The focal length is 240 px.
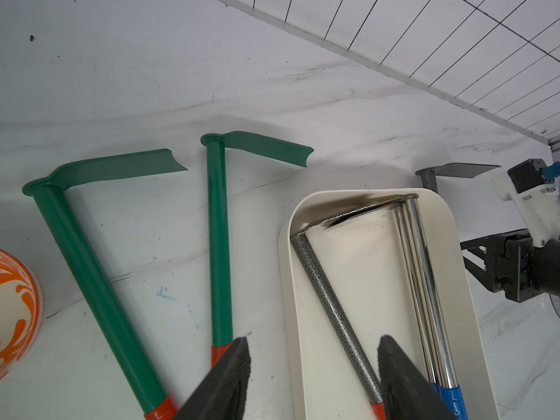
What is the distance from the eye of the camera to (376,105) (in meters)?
0.430

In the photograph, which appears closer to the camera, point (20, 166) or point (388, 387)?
point (388, 387)

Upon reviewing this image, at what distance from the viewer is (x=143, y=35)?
34.0cm

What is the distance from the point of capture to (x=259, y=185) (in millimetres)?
337

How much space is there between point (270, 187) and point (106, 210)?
7.42 inches

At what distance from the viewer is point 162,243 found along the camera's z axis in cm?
29.1

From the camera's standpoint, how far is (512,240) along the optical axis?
0.800 feet

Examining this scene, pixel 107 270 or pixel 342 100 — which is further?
pixel 342 100

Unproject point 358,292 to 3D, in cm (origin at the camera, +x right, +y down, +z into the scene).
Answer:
(11.7, 11.2, 33.9)

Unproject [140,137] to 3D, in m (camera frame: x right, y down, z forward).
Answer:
(-0.168, -0.082, 0.310)

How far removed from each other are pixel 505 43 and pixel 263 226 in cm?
52.9

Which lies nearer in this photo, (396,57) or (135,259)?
(135,259)

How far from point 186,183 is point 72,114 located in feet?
0.456

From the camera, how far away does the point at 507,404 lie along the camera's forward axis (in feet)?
1.215

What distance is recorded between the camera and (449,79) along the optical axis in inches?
18.96

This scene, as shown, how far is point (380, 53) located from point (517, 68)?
0.274 m

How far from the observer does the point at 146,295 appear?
27.5 centimetres
